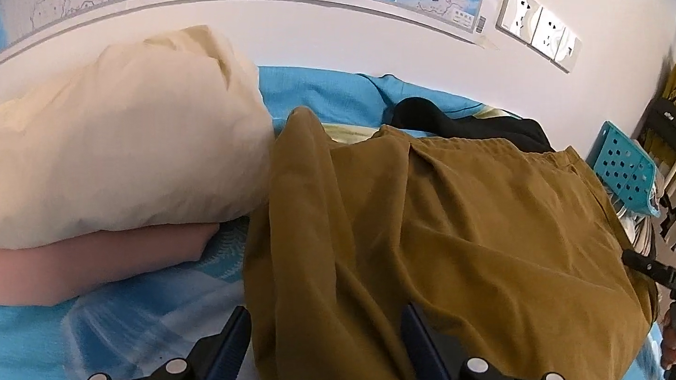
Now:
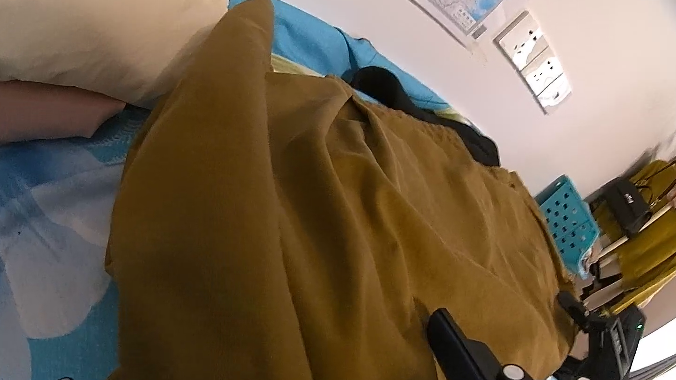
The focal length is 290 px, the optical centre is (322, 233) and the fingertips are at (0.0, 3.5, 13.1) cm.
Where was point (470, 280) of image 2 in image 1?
[562, 288]
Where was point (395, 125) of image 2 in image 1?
[457, 161]
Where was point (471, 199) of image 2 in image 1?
[540, 207]
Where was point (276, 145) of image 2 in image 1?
[363, 252]
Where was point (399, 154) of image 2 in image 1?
[467, 198]
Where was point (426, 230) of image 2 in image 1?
[514, 263]
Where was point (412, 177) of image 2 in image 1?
[487, 215]
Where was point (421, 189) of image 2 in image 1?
[498, 222]
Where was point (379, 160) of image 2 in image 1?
[456, 222]
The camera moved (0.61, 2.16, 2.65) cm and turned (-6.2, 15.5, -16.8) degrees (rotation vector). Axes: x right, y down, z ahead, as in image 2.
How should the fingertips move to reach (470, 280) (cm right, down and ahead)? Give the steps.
In image 1: (562, 288)
Lens distortion: too large to triangulate
Estimated depth ~ 12.8 cm
Right of the camera ~ 7.3 cm
Down from the camera ~ 2.3 cm
From the fingertips = (right, down, depth) - fingertips = (7.3, 2.3, 12.8) - (0.0, 3.5, 13.1) = (7.3, -1.2, -0.3) cm
Would the fingertips close on that exact spot? no
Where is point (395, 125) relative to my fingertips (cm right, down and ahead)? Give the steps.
In image 1: (457, 161)
Lens distortion: too large to triangulate
Estimated depth ~ 18.6 cm
Right of the camera ~ 5.0 cm
Down from the camera ~ -7.5 cm
From the fingertips = (right, down, depth) - fingertips = (5.0, -7.5, 18.6) - (0.0, 3.5, 13.1) = (5.0, -11.0, 5.5) cm
Would the fingertips close on that exact spot? no
